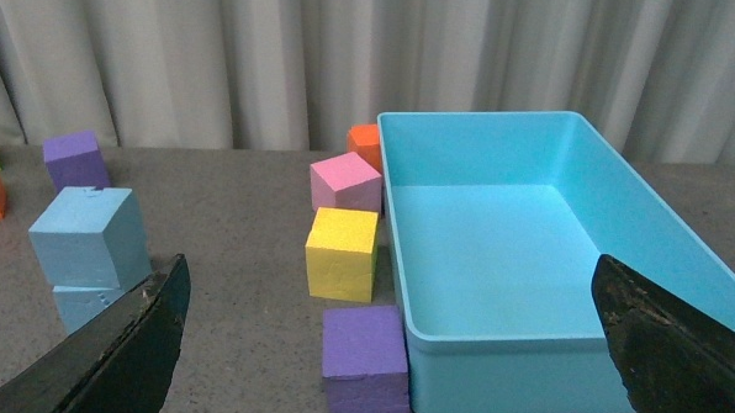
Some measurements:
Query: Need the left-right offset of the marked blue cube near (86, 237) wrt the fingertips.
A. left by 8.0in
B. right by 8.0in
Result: A.
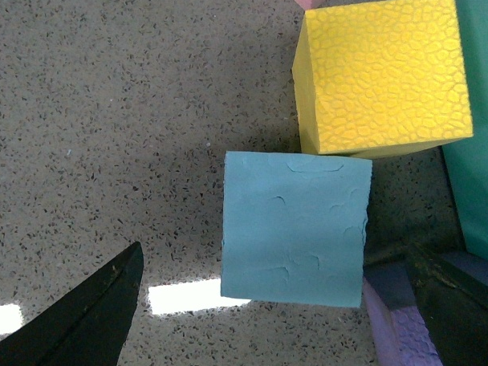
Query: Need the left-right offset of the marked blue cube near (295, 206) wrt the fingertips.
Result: Right by 0.4in
